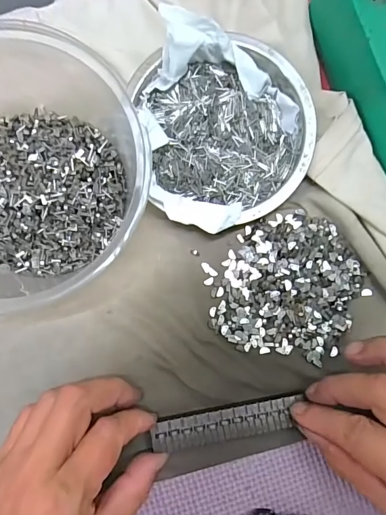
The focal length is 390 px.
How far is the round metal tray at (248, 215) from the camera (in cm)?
24.8
